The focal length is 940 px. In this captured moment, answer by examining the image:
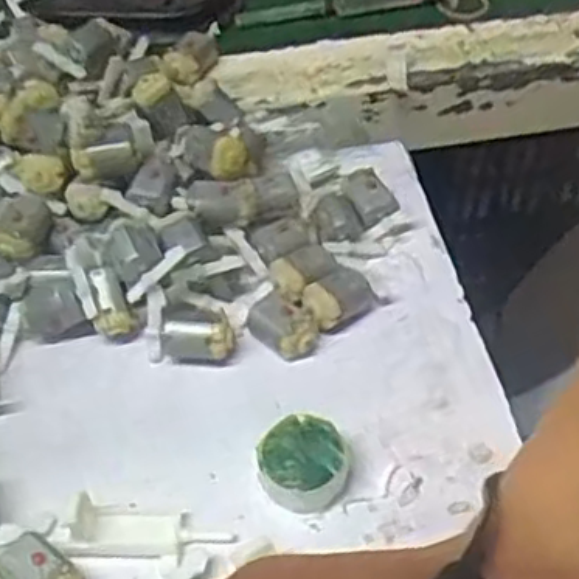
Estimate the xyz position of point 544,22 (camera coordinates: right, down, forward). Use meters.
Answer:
(0.136, -0.143, 0.519)

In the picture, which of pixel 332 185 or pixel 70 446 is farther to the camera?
pixel 332 185

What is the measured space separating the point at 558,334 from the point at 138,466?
670mm

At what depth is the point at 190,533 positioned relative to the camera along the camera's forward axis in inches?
13.06

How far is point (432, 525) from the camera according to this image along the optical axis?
33.9 cm

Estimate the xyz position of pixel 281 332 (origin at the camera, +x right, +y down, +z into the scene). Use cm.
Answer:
(-0.3, 1.8, 38.2)

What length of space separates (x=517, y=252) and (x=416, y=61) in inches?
25.03

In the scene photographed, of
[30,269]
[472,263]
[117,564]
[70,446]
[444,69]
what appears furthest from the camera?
[472,263]

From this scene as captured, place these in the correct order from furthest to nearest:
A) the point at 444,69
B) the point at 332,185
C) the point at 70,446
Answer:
the point at 444,69 > the point at 332,185 > the point at 70,446

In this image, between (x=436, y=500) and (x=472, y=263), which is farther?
(x=472, y=263)

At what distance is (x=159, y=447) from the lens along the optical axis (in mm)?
359

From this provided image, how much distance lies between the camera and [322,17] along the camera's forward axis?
0.55m

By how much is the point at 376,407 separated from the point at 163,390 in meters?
0.09

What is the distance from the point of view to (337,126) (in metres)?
0.48

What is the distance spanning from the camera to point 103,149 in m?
0.41

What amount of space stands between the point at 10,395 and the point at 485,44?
0.31m

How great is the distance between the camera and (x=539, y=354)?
37.12 inches

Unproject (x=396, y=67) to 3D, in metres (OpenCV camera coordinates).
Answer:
(0.055, -0.113, 0.492)

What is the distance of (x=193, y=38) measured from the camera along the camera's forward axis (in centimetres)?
48.7

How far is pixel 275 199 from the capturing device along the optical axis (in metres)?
0.43

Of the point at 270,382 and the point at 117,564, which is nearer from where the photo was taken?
the point at 117,564

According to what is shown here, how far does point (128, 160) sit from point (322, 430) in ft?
0.51

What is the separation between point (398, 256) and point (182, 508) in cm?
15.5
